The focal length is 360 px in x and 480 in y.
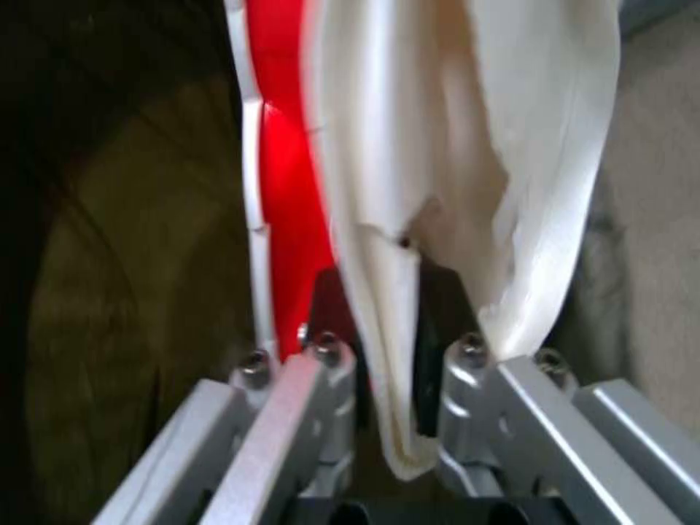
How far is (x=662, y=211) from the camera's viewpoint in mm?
488

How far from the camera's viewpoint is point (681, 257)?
1.518ft

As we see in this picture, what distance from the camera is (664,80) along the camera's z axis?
554 millimetres

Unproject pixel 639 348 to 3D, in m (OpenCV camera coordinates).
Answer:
(0.353, 0.080, 0.431)

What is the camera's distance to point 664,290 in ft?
1.48

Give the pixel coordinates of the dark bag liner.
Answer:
(109,292)

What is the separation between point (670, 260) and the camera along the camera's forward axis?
0.46 meters

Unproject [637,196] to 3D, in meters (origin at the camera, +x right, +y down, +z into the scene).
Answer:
(0.409, -0.069, 0.502)

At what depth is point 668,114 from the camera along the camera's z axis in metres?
0.54

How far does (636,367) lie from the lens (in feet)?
1.39

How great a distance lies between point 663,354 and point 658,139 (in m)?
0.26

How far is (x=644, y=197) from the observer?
1.636 ft
